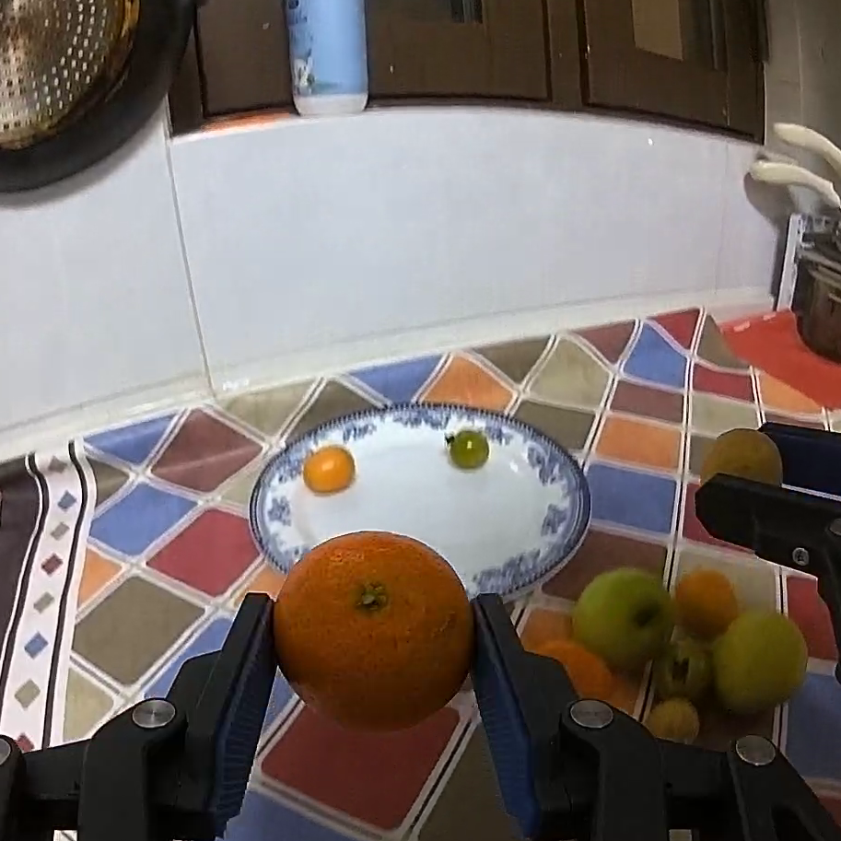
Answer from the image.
Would a person carrying the green apple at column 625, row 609 over to the blue-white bottle have to move it toward the right or the left side of the photo? left
To place the orange at column 375, row 625 at the plate at column 508, row 521, which direction across the image would it travel, left or right? right
Going by the picture alone, is the pan at column 17, row 93 up or down from the orange at column 375, row 625? One word. up
In camera depth, does carrying the orange at column 375, row 625 to the green apple take it farther from the lens or closer to the lens? farther
